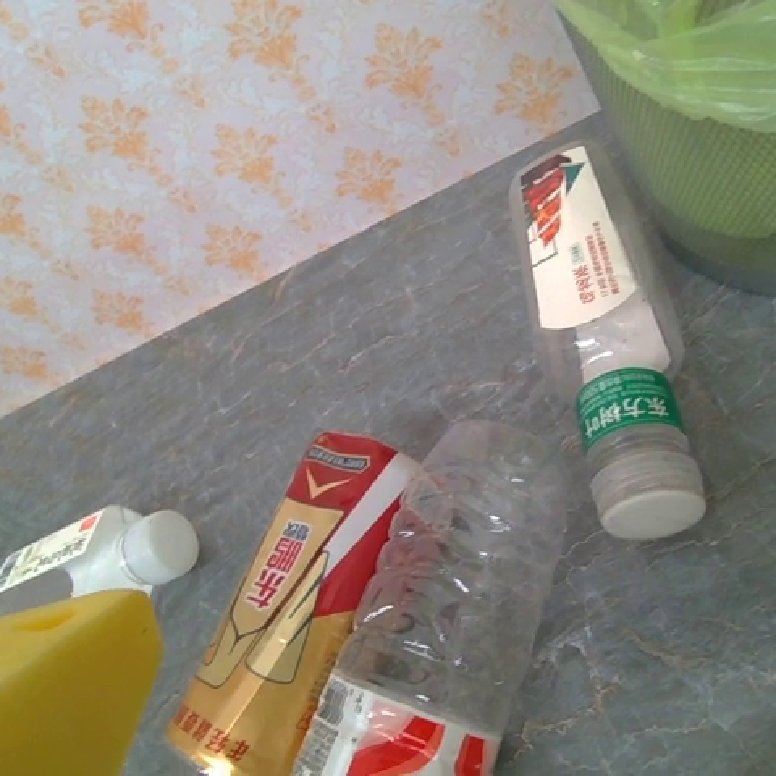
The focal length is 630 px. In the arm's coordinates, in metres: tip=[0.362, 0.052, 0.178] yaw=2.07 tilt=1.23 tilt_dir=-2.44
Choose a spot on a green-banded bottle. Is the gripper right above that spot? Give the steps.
Green-banded bottle: pixel (608, 324)
Going straight down, the gripper lands: below the picture
Error right in the picture ≈ 0.009 m
Error up in the picture ≈ 0.154 m
Picture right, in the arm's axes = (cos(yaw), sin(yaw)) = (cos(2.07), sin(2.07)) = (-0.479, 0.878)
Picture up, in the arm's axes = (-sin(yaw), cos(yaw)) = (-0.878, -0.479)
Move = error right × picture right + error up × picture up = 0.009 × (-0.479, 0.878) + 0.154 × (-0.878, -0.479) = (-0.140, -0.066) m
New position = tip + move = (0.362, 0.052) + (-0.140, -0.066) = (0.222, -0.014) m
Distance to move = √((-0.140)² + (-0.066)²) = 0.155 m
Lined up (within 0.02 m)? 0.155 ≥ 0.02, so no
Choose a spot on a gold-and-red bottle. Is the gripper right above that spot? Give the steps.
Gold-and-red bottle: pixel (293, 623)
Going straight down, the gripper lands: below the picture
Error right in the picture ≈ -0.134 m
Error up in the picture ≈ 0.056 m
Picture right, in the arm's axes = (cos(yaw), sin(yaw)) = (cos(2.07), sin(2.07)) = (-0.479, 0.878)
Picture up, in the arm's axes = (-sin(yaw), cos(yaw)) = (-0.878, -0.479)
Move = error right × picture right + error up × picture up = -0.134 × (-0.479, 0.878) + 0.056 × (-0.878, -0.479) = (0.015, -0.144) m
New position = tip + move = (0.362, 0.052) + (0.015, -0.144) = (0.377, -0.092) m
Distance to move = √(0.015² + (-0.144)²) = 0.145 m
Lined up (within 0.02 m)? 0.145 ≥ 0.02, so no
